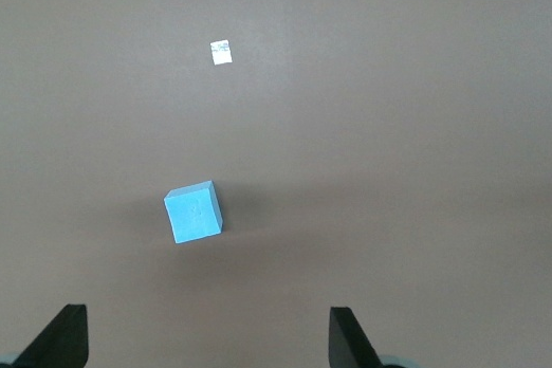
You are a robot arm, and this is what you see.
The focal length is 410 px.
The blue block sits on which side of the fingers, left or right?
left
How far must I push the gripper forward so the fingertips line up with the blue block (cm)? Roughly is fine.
36
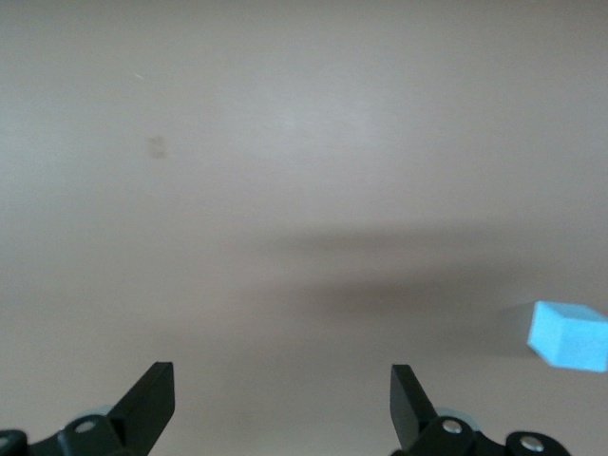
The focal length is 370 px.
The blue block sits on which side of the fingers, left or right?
right
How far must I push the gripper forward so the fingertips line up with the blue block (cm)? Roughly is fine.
28
